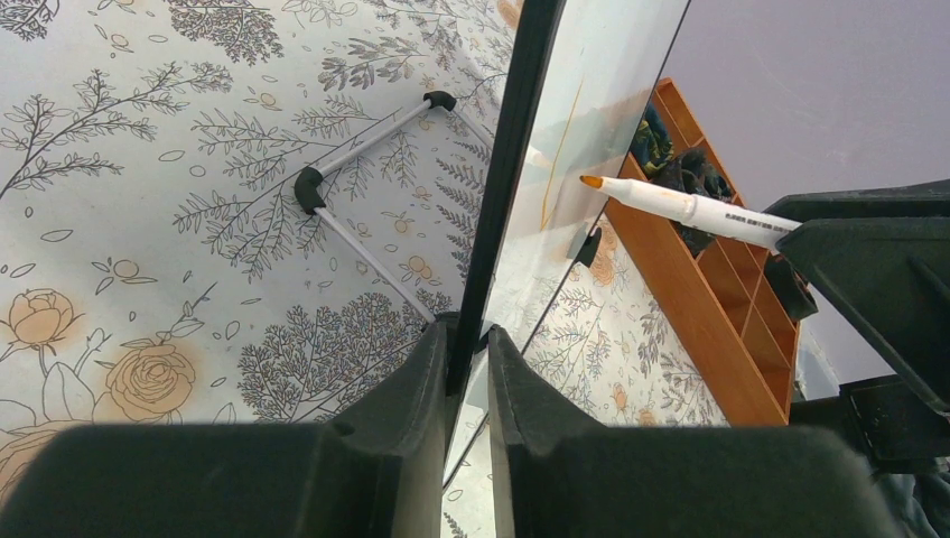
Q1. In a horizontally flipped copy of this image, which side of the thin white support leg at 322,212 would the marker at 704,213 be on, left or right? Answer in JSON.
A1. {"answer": "left"}

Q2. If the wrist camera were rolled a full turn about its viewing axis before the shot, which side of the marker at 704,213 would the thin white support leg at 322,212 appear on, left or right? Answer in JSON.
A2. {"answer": "left"}

